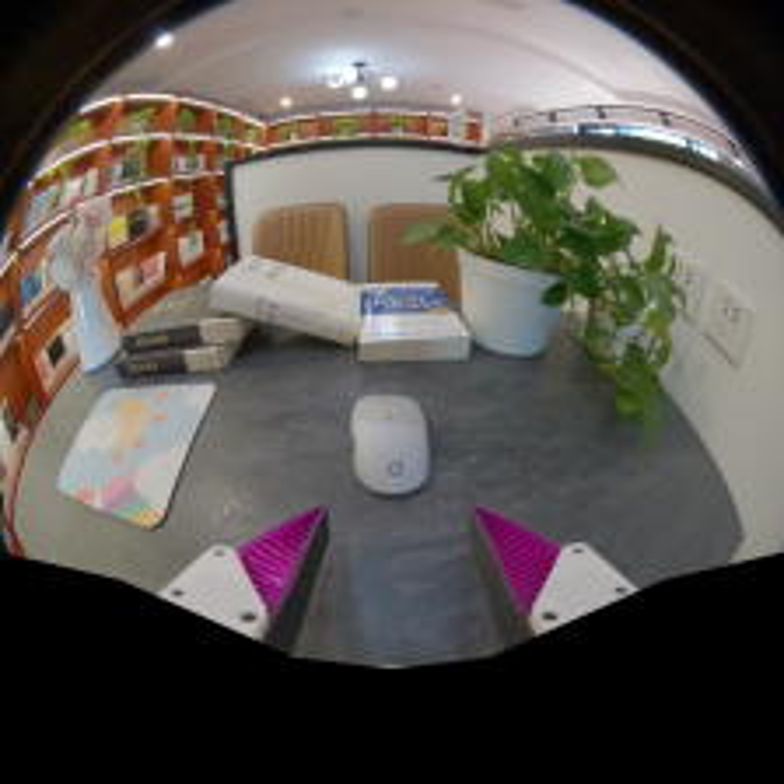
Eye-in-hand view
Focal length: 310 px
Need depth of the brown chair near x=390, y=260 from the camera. Approximately 93.3 centimeters.
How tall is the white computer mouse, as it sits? Approximately 3.8 centimeters.
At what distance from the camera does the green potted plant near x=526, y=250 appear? Approximately 24.4 centimeters.
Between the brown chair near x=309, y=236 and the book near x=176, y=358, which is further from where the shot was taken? The brown chair.
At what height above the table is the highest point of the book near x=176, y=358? Approximately 3.2 centimeters.
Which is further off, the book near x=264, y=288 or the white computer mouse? The book.
